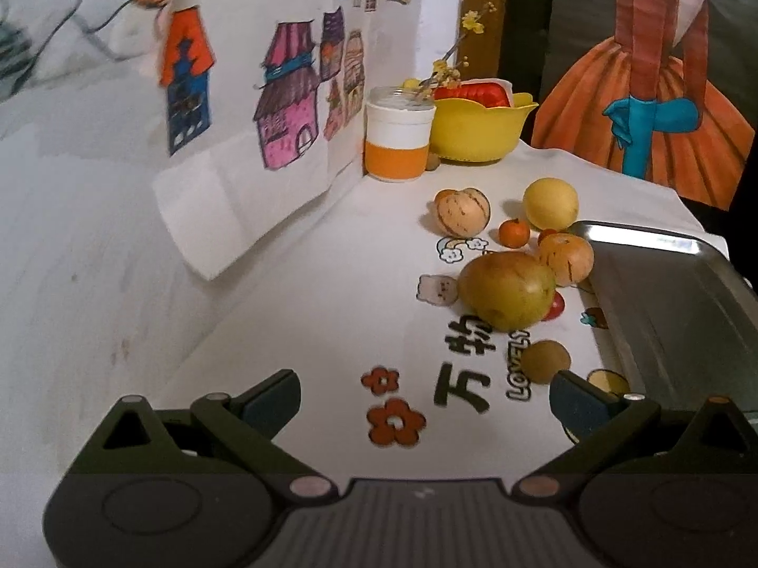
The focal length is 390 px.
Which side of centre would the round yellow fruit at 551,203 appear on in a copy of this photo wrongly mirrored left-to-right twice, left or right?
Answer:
right
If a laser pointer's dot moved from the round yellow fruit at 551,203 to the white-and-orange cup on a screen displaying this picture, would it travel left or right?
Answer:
left
